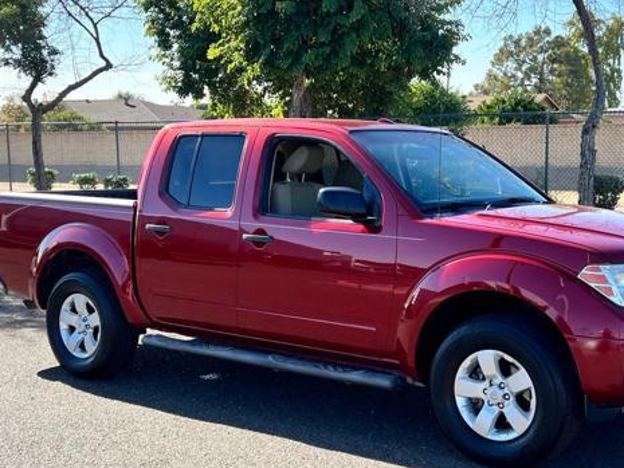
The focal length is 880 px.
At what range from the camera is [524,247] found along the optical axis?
14.8 ft

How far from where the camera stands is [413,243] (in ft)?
15.9

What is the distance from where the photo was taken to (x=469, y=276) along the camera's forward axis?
460 cm

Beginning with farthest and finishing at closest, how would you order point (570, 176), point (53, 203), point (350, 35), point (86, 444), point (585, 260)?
1. point (570, 176)
2. point (350, 35)
3. point (53, 203)
4. point (86, 444)
5. point (585, 260)

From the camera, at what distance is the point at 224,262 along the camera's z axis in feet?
18.5

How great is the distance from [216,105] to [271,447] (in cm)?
1809

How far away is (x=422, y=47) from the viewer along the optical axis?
1737 cm

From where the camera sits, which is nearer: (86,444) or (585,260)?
(585,260)

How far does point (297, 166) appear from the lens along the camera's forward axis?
18.6ft

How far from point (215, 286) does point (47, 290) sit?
6.11 ft

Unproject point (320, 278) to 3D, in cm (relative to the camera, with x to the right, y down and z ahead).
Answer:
(5, 26, 518)

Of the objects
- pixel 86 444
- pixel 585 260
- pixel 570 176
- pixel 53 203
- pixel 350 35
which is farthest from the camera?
pixel 570 176

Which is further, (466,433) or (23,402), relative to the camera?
(23,402)

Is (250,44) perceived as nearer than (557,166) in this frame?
Yes

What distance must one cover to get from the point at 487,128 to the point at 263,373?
93.9 feet

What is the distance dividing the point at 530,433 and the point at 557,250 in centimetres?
95

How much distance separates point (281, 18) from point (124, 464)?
1283 cm

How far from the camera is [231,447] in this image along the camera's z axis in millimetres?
5057

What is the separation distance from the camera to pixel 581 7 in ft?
46.8

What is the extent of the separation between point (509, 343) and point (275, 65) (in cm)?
1314

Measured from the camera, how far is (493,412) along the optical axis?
464 centimetres

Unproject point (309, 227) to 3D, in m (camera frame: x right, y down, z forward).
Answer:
(-0.02, -0.04, 5.29)

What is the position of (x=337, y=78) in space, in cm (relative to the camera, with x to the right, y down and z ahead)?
(53, -322, 1823)
